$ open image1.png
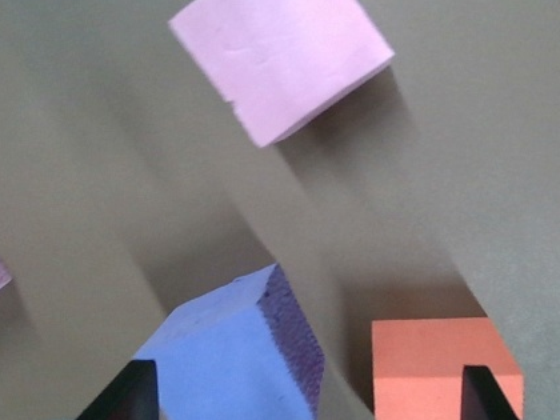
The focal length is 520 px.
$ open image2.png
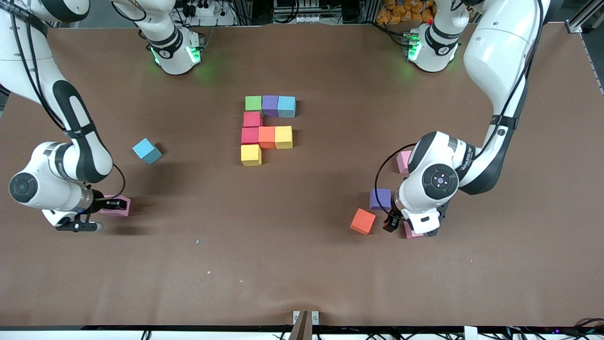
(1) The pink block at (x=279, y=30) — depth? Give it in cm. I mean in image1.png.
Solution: 19.4 centimeters
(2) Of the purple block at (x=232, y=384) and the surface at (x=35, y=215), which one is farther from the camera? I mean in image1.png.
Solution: the surface at (x=35, y=215)
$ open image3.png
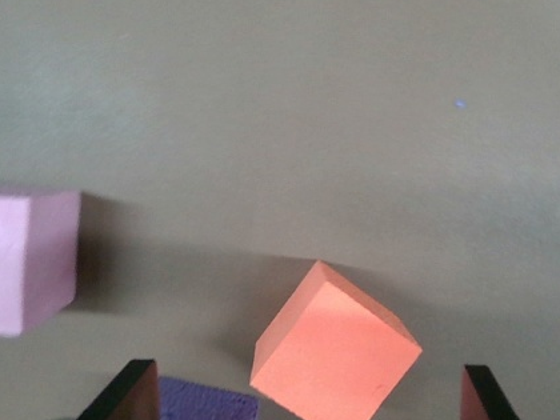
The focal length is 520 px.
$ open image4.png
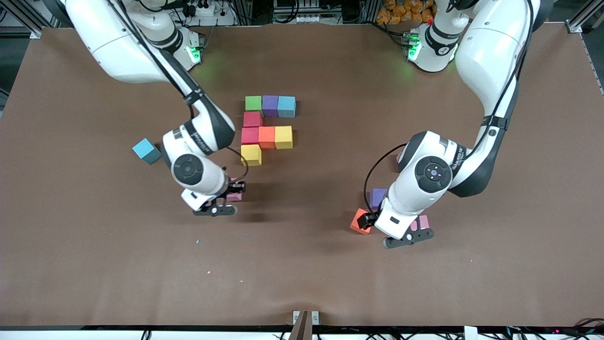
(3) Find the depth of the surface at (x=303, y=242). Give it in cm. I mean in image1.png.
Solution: 27.1 centimeters
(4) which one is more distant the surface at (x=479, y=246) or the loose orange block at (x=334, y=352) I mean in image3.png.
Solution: the surface at (x=479, y=246)
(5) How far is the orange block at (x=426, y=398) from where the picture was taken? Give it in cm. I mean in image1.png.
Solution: 21.4 centimeters
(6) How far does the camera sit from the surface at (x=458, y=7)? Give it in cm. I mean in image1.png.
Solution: 23.4 centimeters
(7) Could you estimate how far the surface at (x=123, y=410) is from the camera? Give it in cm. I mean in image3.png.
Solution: 13.4 centimeters
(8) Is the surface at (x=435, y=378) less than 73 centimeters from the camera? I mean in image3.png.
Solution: yes
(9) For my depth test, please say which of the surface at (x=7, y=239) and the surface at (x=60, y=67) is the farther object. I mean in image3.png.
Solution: the surface at (x=60, y=67)
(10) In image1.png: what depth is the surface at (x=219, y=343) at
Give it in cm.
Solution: 22.6 centimeters
